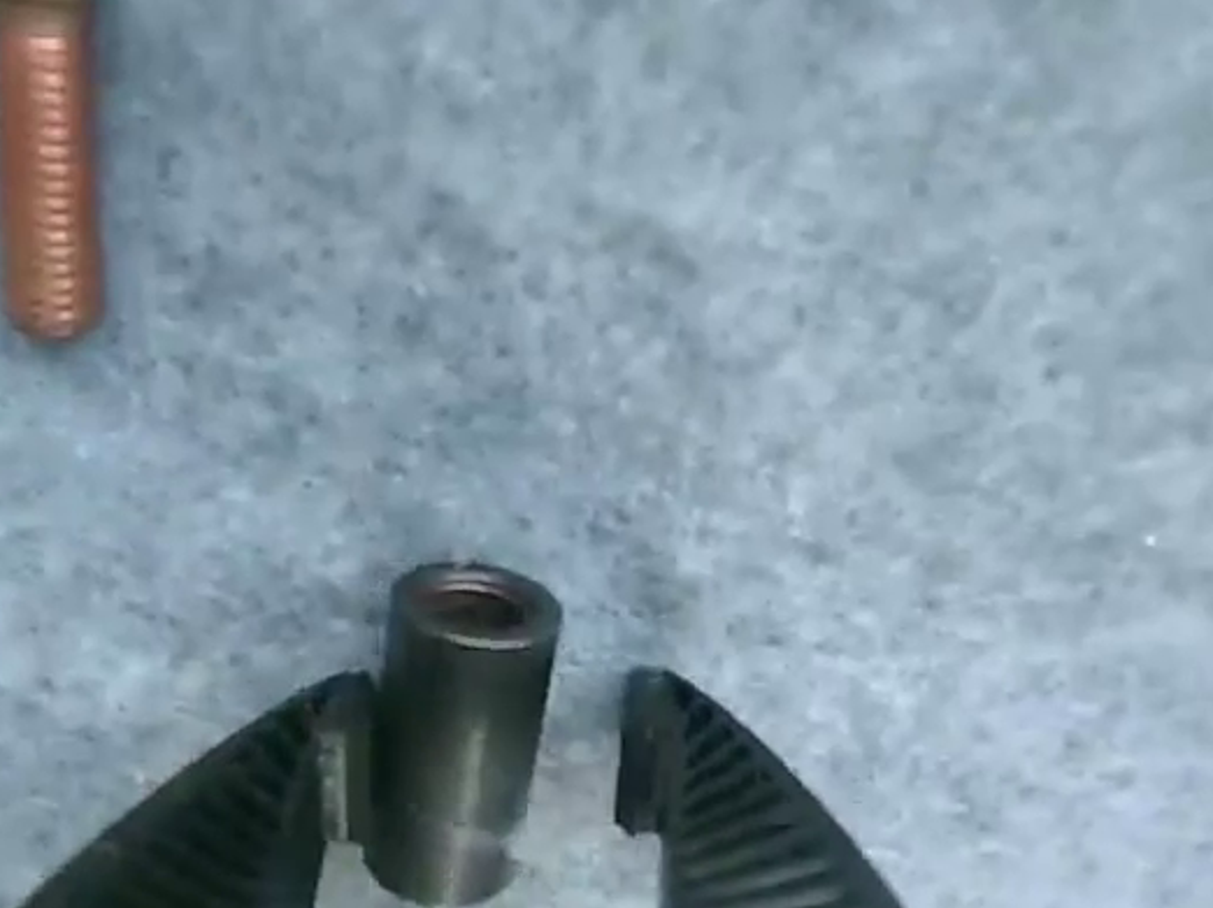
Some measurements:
From one end to the other, the dark sleeve is roughly 0.036 m.
Width-wise, the dark sleeve comes in at 0.017 m.
The estimated depth of the dark sleeve from the camera is 0.103 m.
The picture puts the copper-coloured bolt at a depth of 0.092 m.
